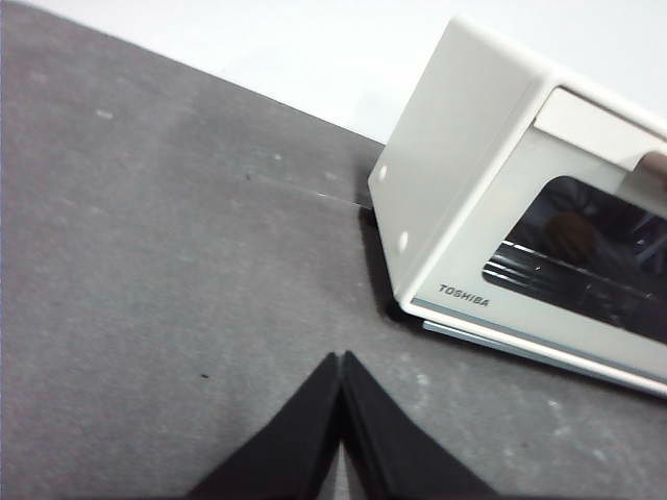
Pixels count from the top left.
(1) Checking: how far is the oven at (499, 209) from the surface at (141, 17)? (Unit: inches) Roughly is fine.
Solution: 22 in
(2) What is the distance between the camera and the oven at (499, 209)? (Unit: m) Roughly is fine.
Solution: 0.30 m
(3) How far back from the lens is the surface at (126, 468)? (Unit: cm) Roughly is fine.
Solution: 20 cm
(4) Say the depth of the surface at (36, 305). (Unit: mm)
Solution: 251 mm
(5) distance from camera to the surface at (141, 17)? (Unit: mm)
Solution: 628 mm
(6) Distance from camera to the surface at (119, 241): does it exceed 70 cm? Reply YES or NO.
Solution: NO
